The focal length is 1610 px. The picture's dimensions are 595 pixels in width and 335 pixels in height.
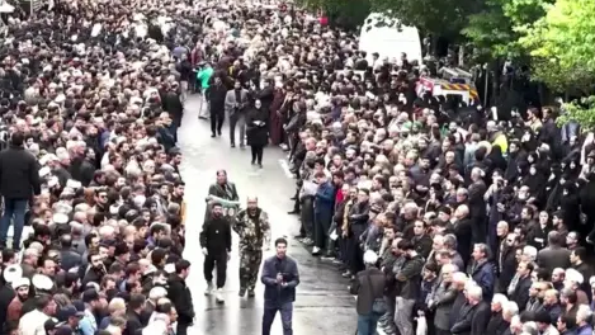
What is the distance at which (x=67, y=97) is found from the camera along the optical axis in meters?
27.8

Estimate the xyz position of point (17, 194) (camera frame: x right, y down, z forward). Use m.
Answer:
(-3.24, 0.32, 18.54)

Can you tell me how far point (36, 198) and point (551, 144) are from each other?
35.2ft

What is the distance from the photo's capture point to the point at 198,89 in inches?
1615

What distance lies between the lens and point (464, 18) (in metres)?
35.4

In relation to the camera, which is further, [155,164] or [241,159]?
[241,159]

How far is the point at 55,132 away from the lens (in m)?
23.8

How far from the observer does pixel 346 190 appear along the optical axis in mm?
22451

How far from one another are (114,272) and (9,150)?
3301mm

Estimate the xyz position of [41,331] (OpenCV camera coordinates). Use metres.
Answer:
(-2.21, 1.42, 13.84)

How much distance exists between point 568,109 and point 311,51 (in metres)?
16.1

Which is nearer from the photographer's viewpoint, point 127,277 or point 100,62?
point 127,277

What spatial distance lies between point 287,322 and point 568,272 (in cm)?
328

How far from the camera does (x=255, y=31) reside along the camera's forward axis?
1857 inches

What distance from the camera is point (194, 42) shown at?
44.6 meters

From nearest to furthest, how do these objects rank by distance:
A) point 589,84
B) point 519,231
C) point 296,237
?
point 519,231
point 296,237
point 589,84

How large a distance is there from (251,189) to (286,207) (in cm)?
129

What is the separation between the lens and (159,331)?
13.8m

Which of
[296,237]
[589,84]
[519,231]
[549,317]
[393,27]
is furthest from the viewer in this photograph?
[393,27]

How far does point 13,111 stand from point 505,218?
363 inches

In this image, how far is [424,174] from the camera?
77.4 feet

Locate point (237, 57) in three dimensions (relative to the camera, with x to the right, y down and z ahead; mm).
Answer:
(-1403, -2582, 37862)

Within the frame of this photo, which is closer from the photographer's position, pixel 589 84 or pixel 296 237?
pixel 296 237
